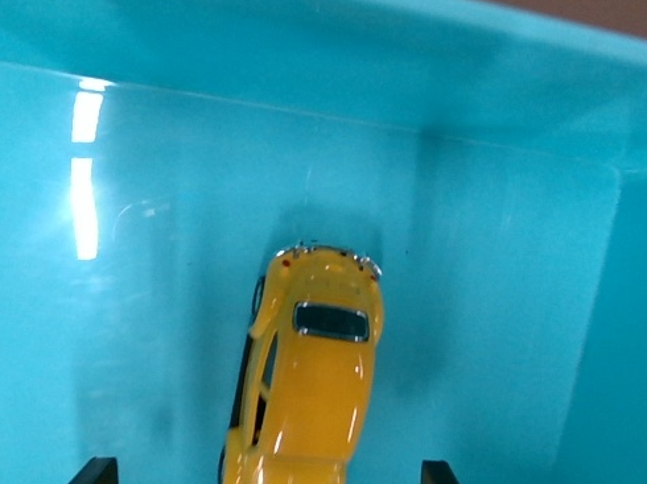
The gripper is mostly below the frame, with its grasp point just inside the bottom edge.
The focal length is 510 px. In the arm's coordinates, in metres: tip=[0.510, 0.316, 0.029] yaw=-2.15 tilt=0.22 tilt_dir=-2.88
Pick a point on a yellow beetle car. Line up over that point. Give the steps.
Yellow beetle car: at (303, 383)
Going straight down, the gripper lands at: (270, 461)
Error right in the image ≈ 0.011 m
Error up in the image ≈ 0.027 m
Image right, in the arm's axes = (cos(yaw), sin(yaw)) = (cos(-2.15), sin(-2.15)) = (-0.547, -0.837)
Image up, in the arm's axes = (-sin(yaw), cos(yaw)) = (0.837, -0.547)
Move = error right × image right + error up × image up = 0.011 × (-0.547, -0.837) + 0.027 × (0.837, -0.547) = (0.017, -0.024) m
New position = tip + move = (0.510, 0.316) + (0.017, -0.024) = (0.527, 0.292) m
Distance to move = √(0.017² + (-0.024)²) = 0.029 m
Already lined up (within 0.02 m)? 0.029 ≥ 0.02, so no
